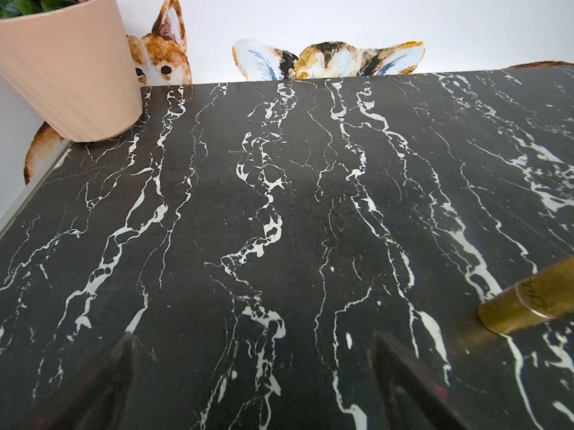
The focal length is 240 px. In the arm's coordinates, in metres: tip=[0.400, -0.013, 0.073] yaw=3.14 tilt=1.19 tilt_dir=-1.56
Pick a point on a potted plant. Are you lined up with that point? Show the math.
Potted plant: at (55, 45)
Going straight down, the gripper lands at: (261, 375)
Gap right in the picture ≈ -0.174 m
Gap up in the picture ≈ 0.216 m
Picture right, in the arm's axes = (cos(yaw), sin(yaw)) = (cos(3.14), sin(3.14)) = (-1.000, 0.002)
Picture up, in the arm's axes = (-sin(yaw), cos(yaw)) = (-0.002, -1.000)
Move = gap right × picture right + gap up × picture up = -0.174 × (-1.000, 0.002) + 0.216 × (-0.002, -1.000) = (0.174, -0.216) m
New position = tip + move = (0.400, -0.013) + (0.174, -0.216) = (0.574, -0.229) m
Distance to move = √(0.174² + (-0.216)²) = 0.277 m
Lined up (within 0.02 m)? 0.277 ≥ 0.02, so no
